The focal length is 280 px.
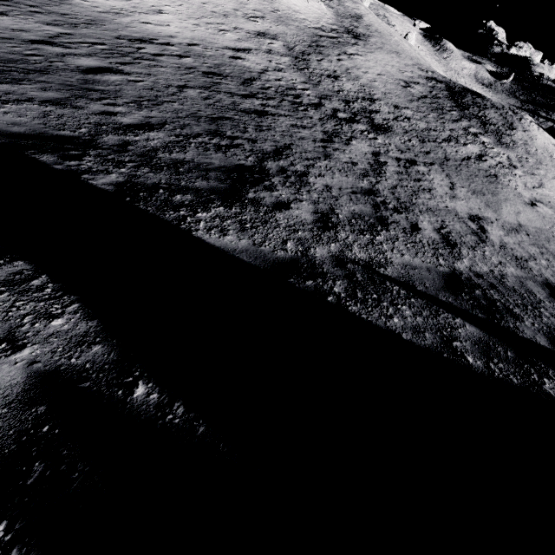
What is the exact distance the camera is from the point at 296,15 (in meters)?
29.6

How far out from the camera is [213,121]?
9602 mm

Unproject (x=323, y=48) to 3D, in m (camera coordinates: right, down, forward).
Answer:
(4.19, -21.12, 25.55)

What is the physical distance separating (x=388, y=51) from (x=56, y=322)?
144 ft

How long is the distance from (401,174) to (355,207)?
5.52 m

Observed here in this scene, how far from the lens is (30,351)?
88.6 inches

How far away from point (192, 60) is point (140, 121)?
9718mm

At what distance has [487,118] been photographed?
24.7 meters

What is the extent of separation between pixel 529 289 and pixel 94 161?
10.5 metres

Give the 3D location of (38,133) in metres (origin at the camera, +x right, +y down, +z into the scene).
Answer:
(-5.14, -3.08, 5.96)

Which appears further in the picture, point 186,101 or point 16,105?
point 186,101

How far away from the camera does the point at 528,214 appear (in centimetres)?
1335

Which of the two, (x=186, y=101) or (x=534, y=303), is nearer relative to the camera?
(x=534, y=303)

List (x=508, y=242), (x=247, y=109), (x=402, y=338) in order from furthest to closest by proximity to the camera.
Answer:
(x=247, y=109) → (x=508, y=242) → (x=402, y=338)

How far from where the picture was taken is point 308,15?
31.4m

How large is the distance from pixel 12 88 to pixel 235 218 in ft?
24.2

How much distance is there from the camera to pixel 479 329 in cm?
461

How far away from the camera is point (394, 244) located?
662cm

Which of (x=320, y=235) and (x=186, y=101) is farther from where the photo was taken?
(x=186, y=101)

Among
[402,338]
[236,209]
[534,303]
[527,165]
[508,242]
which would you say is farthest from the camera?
[527,165]

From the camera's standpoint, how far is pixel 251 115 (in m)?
11.3

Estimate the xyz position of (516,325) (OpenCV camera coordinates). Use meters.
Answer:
(4.43, 0.89, 5.14)

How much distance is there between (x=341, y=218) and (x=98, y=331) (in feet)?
18.5
